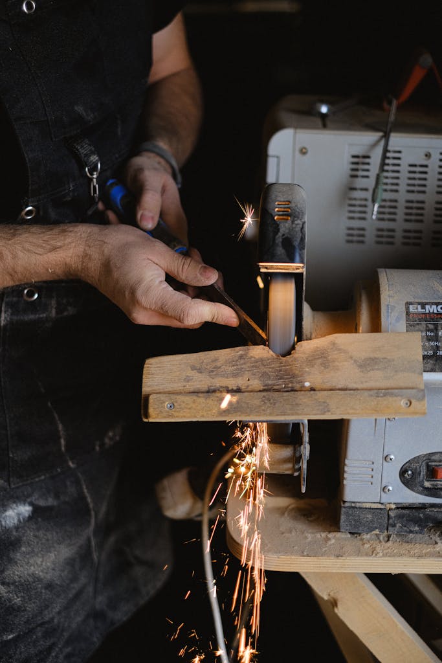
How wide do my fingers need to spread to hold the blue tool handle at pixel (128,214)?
about 0.027 m
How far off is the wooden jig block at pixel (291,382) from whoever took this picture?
about 0.847 m
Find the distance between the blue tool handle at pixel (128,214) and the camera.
about 1.113 m
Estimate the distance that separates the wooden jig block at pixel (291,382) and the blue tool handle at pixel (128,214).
about 0.368 m
